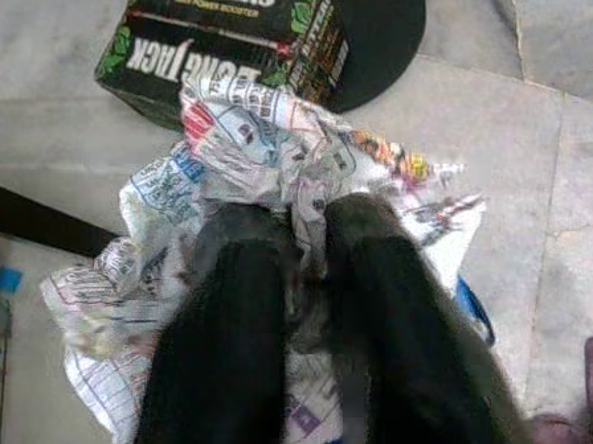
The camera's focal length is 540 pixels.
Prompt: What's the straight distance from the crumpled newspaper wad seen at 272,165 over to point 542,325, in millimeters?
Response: My estimate is 581 mm.

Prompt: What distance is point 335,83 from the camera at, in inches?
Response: Estimated at 25.1 in.

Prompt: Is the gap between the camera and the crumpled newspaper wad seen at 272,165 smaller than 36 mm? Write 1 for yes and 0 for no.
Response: 0

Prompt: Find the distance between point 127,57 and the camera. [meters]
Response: 0.565 m or so.

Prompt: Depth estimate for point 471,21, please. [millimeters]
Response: 663 mm, roughly.

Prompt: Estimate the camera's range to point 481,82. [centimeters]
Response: It's about 64.9 cm away.

